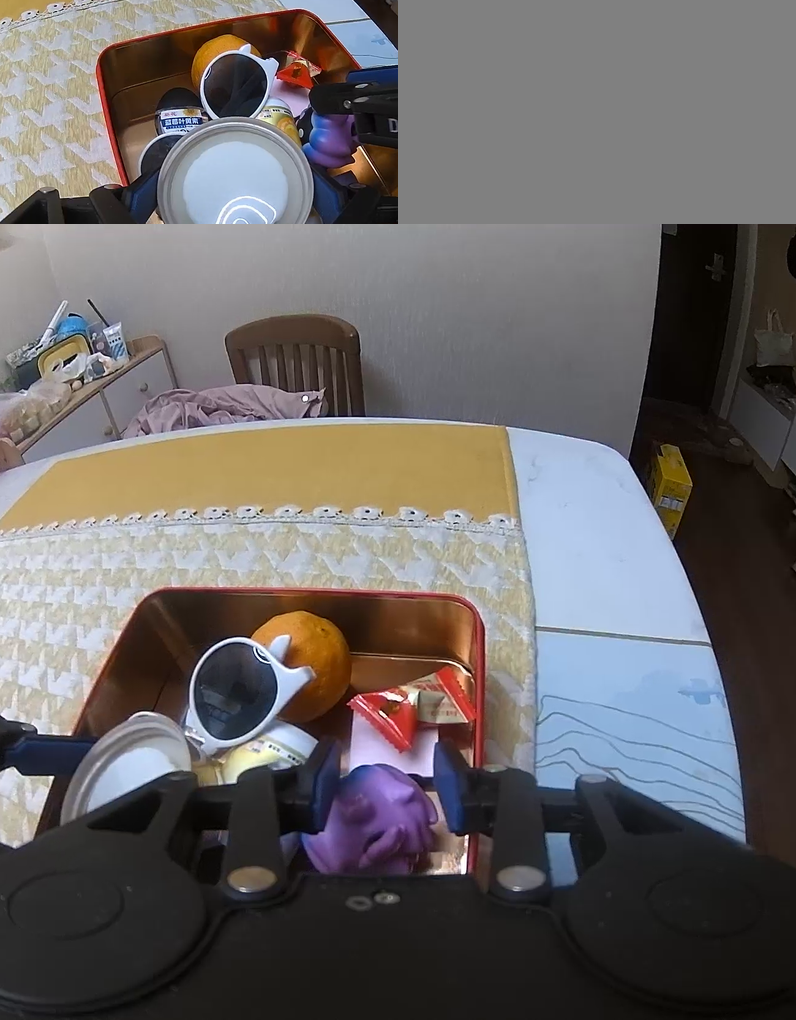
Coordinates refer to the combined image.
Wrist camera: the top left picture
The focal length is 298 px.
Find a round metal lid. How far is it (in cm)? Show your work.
Pixel: (236, 186)
Edge pixels: (157, 187), (313, 184)
Size in the image = sqrt((313 - 157)**2 + (187 - 184)**2) = 156 px
True size ~ 6.9 cm
Depth = focal length * true size / size in the image = 298 * 6.9 / 156 = 13.2 cm
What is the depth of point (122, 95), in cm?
22.6
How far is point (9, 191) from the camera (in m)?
0.173
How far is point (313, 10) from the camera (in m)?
0.364
